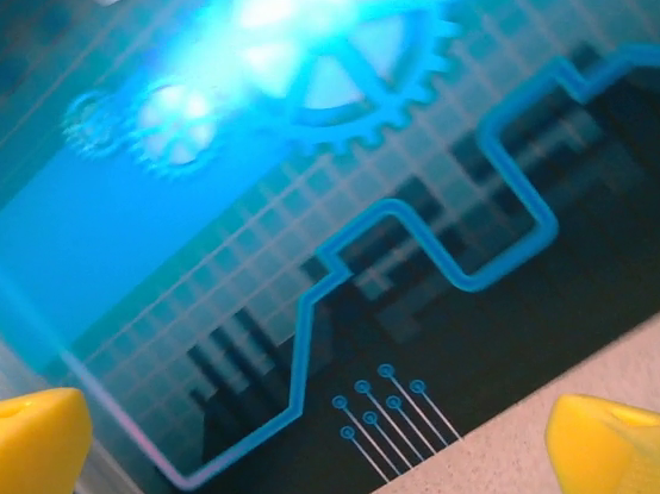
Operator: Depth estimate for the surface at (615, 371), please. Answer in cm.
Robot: That's 50.0 cm.
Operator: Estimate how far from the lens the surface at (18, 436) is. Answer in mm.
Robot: 71 mm, roughly.
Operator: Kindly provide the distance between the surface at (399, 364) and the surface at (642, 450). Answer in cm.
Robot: About 51.6 cm, straight-line.
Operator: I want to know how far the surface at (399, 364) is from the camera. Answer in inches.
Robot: Around 22.5 in.
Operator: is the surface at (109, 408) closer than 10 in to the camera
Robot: No.
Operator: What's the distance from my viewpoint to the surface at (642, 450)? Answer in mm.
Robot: 70 mm from the camera.
